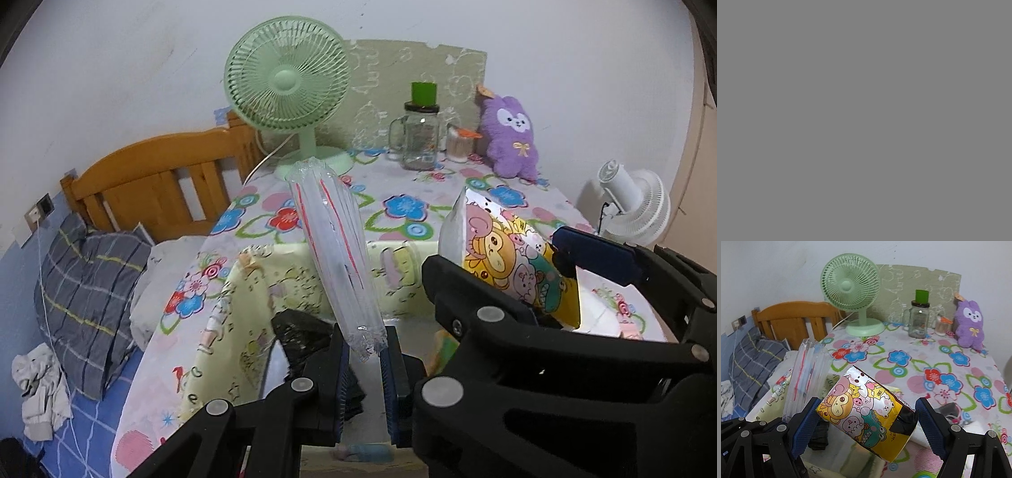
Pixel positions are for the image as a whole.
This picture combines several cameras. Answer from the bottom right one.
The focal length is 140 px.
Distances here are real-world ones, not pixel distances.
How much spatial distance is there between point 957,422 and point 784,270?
1092 mm

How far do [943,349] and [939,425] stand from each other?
453mm

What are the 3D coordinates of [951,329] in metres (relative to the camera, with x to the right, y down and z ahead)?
(0.405, -0.146, 0.573)

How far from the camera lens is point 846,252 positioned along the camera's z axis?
1.712 feet

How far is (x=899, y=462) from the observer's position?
0.611 feet

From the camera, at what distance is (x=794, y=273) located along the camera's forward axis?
0.65 metres

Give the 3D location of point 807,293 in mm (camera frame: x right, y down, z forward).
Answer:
(-350, -390, 713)

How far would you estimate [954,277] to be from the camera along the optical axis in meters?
0.44

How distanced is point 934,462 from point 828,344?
490 mm

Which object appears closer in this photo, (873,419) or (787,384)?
(873,419)

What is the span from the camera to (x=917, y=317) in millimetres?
474

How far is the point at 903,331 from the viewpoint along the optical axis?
0.58 meters

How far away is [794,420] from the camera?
0.257 feet

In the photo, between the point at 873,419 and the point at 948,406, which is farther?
the point at 948,406

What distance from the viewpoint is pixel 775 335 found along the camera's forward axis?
982mm

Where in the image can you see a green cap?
(922, 296)

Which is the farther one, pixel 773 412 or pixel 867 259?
pixel 867 259

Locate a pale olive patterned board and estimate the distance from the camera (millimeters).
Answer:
[917, 285], 528 millimeters

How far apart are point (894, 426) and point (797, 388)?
0.10 metres

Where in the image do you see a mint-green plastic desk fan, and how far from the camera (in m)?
(852, 290), 0.413 m
